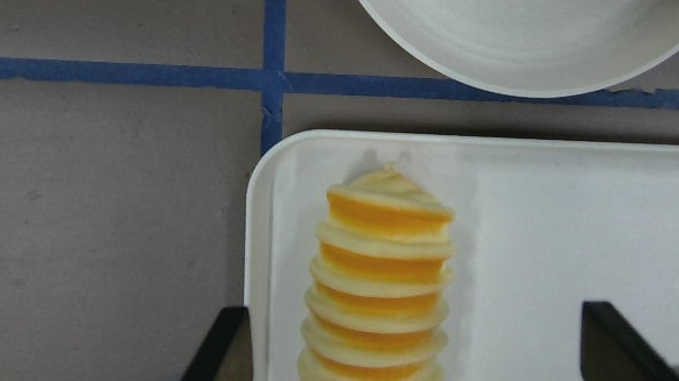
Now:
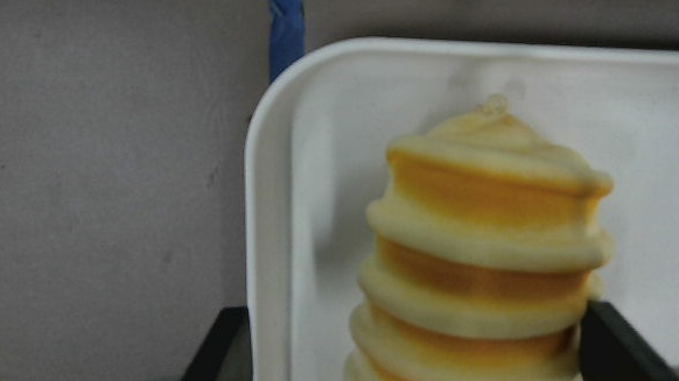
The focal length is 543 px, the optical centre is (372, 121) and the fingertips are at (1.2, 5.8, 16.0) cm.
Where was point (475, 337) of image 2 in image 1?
[369, 296]
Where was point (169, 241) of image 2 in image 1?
[193, 252]
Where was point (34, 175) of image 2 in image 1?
[106, 211]
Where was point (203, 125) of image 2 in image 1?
[219, 178]
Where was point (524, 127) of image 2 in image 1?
[405, 180]
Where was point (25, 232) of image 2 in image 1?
[96, 249]
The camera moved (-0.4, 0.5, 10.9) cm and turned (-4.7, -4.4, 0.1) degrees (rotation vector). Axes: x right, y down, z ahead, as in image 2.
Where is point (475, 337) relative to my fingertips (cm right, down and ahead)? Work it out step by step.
In image 1: (369, 296)
Lens distortion: small
With the camera's turn undone = (369, 296) rotated by (4.7, 4.4, -0.1) degrees = (411, 248)
Shift in y = 248 − 337 = -89 px
Pixels from centre = 248 − 121 = 127 px
Depth = (focal length × move down − pixels from centre × move ahead) / shift = (543 × 0.5 − 127 × 10.9) / (-89) = (271.5 − 1384.3) / (-89) = -1112.8 / (-89) = 12.5 cm
Right of the camera = (x − centre x) × depth / focal length = (475 − 372) × 12.5 / 543 = 2.4 cm
Down from the camera = (y − centre y) × depth / focal length = (337 − 121) × 12.5 / 543 = 5.0 cm
Offset = (right, down, depth) − fingertips = (2.4, 5.0, 12.5) − (1.2, 5.8, 16.0) = (1.2, -0.8, -3.5) cm
Is that point where the fingertips would close? maybe
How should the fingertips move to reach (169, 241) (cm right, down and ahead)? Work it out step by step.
In image 1: (193, 252)
Lens distortion: small
With the camera's turn undone = (193, 252) rotated by (4.7, 4.4, -0.1) degrees = (241, 204)
Shift in x = 241 − 169 = 72 px
Pixels from centre = 241 − 372 = -131 px
Depth = (focal length × move right − pixels from centre × move ahead) / shift = (543 × (-0.4) − (-131) × 10.9) / 72 = (-217.2 − (-1427.9)) / 72 = 1210.7 / 72 = 16.8 cm
Right of the camera = (x − centre x) × depth / focal length = (169 − 372) × 16.8 / 543 = -6.3 cm
Down from the camera = (y − centre y) × depth / focal length = (241 − 121) × 16.8 / 543 = 3.7 cm
Offset = (right, down, depth) − fingertips = (-6.3, 3.7, 16.8) − (1.2, 5.8, 16.0) = (-7.5, -2.1, 0.8) cm
Is that point where the fingertips would close? no
